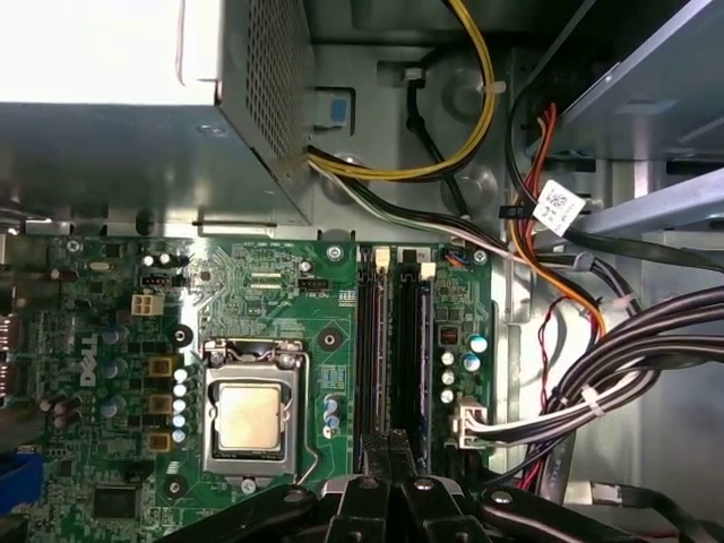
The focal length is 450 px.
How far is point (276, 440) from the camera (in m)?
0.215
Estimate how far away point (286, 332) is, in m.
0.221
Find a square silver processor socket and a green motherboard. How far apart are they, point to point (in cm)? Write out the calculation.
Square silver processor socket: pixel (247, 423), depth ≈ 21.4 cm
Green motherboard: pixel (131, 322), depth ≈ 22.2 cm
Offset in the image plane ≈ 7.6 cm
Depth offset = 22.2 - 21.4 = 0.8 cm
Straight-line distance = √(offset in the image plane² + depth offset²) = √(7.6² + 0.8²) = 7.6 cm
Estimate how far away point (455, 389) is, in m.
0.213
